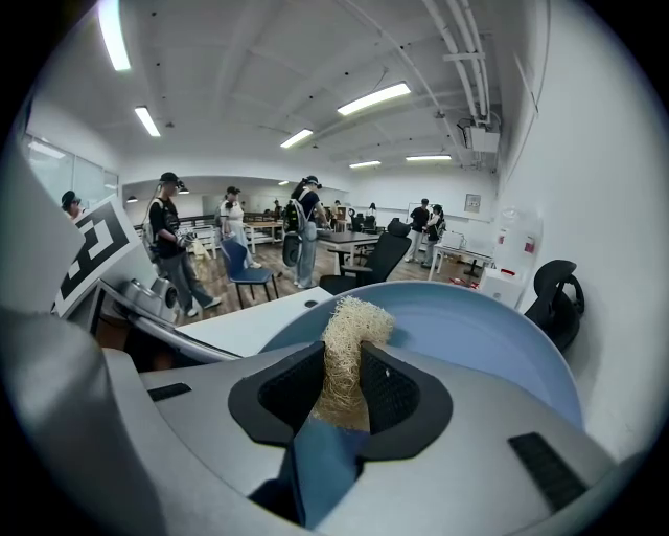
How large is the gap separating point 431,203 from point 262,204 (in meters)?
5.754

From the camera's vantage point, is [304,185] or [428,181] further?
[428,181]

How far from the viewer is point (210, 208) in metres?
3.719

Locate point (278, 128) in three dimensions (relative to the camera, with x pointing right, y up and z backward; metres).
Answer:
(-1.791, 3.896, -3.379)

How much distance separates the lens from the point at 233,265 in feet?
4.480

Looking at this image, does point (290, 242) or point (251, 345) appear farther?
point (290, 242)

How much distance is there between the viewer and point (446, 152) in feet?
10.858

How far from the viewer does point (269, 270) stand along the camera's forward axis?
1.737m

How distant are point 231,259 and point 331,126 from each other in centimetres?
415.6

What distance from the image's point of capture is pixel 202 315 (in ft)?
4.830

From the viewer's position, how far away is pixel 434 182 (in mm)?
4447

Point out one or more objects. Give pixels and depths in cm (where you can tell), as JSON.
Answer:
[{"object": "plate", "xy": [480, 336]}, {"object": "sponge", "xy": [344, 352], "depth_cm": 10.2}]

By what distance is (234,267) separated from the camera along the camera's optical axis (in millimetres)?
1387

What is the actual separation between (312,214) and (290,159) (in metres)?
4.016

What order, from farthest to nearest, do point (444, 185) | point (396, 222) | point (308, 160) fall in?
1. point (308, 160)
2. point (444, 185)
3. point (396, 222)

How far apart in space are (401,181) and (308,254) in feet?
16.228

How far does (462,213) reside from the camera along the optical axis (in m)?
4.109

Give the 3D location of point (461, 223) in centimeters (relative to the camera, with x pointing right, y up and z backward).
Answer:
(371.5, 139.6, -418.8)
